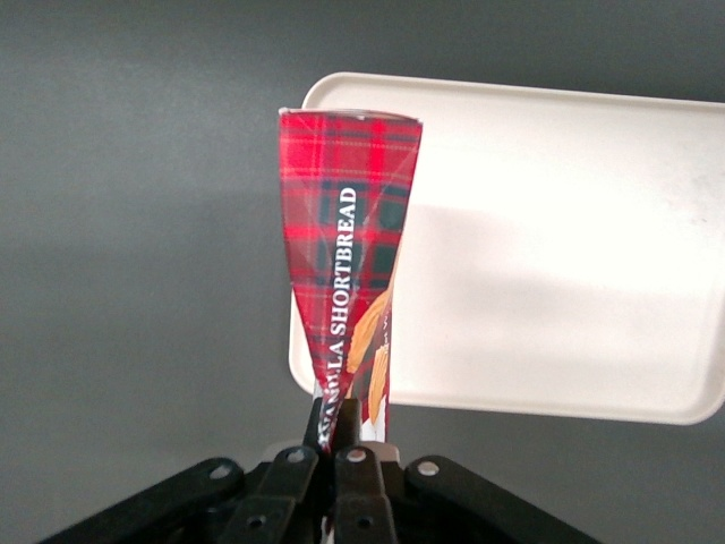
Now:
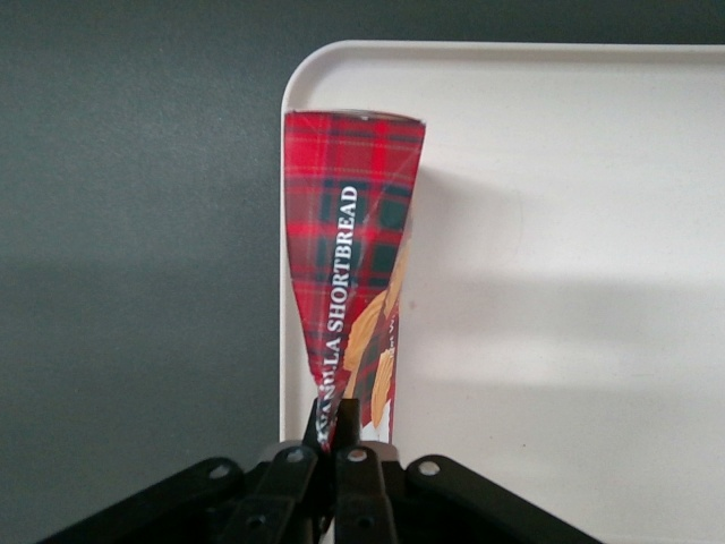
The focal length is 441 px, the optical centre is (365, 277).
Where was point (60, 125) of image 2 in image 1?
[148, 115]
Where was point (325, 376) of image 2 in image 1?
moved
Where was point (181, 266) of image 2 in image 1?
[227, 214]
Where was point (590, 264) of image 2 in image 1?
[490, 222]
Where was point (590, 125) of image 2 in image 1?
[493, 134]
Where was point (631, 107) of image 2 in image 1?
[518, 124]
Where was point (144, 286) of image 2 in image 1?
[201, 225]
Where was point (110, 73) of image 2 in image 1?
[184, 82]
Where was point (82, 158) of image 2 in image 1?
[162, 138]
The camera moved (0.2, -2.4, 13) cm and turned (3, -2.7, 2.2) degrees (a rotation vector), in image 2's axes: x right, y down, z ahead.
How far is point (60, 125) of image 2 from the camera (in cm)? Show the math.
Same point in image 1: (148, 115)
Lens distortion: small
Without the rotation = (148, 115) rotated by (-3, 2.7, -2.2) degrees = (171, 152)
Shift in x = 171 - 60 = 111 px
Pixels from centre = 171 - 365 = -194 px
Depth = (focal length * move right - pixels from centre * move ahead) / shift = (441 * 0.2 - (-194) * 13) / 111 = (88.2 - (-2522)) / 111 = 2610.2 / 111 = 23.5 cm
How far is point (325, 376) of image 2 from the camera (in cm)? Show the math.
Same point in image 1: it moved, so can't triangulate
Estimated depth ~ 12.7 cm
